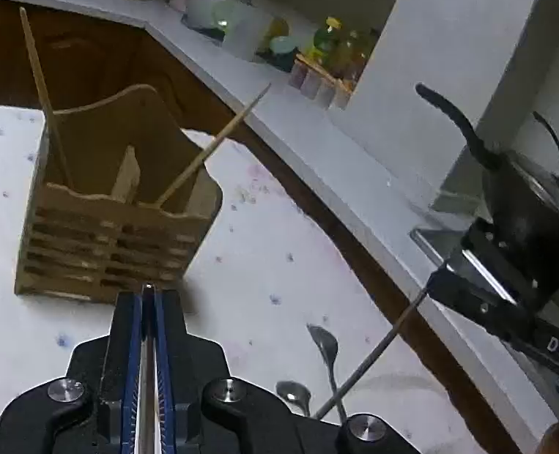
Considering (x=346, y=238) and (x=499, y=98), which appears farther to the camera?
(x=499, y=98)

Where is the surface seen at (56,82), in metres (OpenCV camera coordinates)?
(-0.655, -0.439, 1.193)

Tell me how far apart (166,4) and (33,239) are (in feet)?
5.356

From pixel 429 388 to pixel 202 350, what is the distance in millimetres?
513

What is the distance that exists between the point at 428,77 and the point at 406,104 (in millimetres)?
83

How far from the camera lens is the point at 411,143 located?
0.983m

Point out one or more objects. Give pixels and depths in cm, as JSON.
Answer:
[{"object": "slatted wooden utensil holder", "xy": [117, 236], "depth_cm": 33.6}, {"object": "wok", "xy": [531, 206], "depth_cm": 65.2}]

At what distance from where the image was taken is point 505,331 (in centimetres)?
20.8

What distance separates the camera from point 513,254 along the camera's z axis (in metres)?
0.741

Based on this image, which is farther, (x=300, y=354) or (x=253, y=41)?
(x=253, y=41)

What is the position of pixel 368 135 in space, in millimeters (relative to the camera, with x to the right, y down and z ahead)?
(222, -212, 1073)

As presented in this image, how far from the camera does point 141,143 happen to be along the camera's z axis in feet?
1.188

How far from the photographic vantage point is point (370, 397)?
1.516 feet

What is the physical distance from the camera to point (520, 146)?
1.017 meters

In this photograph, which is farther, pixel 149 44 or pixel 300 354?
pixel 149 44

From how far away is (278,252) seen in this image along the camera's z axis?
1.971 ft

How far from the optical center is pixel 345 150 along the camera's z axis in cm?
97.7

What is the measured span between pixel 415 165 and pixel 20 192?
0.806 metres
